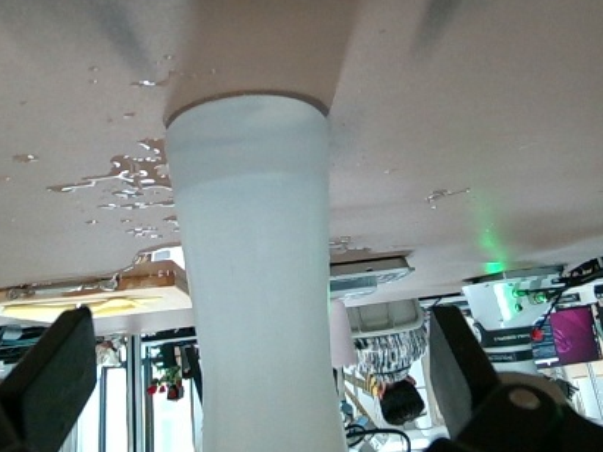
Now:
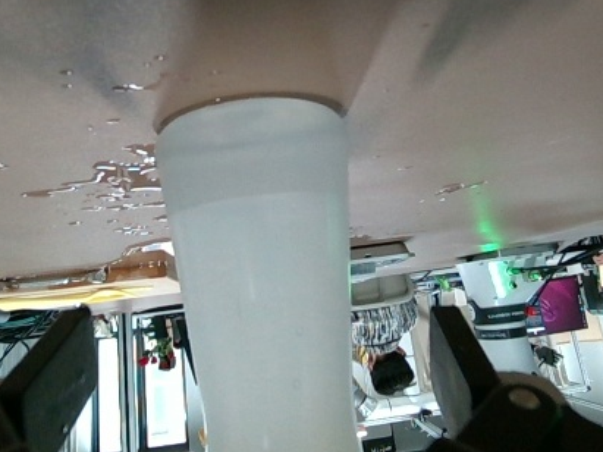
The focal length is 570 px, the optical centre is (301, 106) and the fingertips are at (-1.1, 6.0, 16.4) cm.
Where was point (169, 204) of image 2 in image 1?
[177, 202]
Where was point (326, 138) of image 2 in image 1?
[312, 136]
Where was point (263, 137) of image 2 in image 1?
[256, 132]
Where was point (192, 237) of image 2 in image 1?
[195, 232]
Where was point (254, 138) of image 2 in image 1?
[248, 133]
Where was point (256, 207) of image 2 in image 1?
[249, 201]
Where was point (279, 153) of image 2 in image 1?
[269, 143]
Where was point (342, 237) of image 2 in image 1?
[326, 233]
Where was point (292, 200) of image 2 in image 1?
[281, 195]
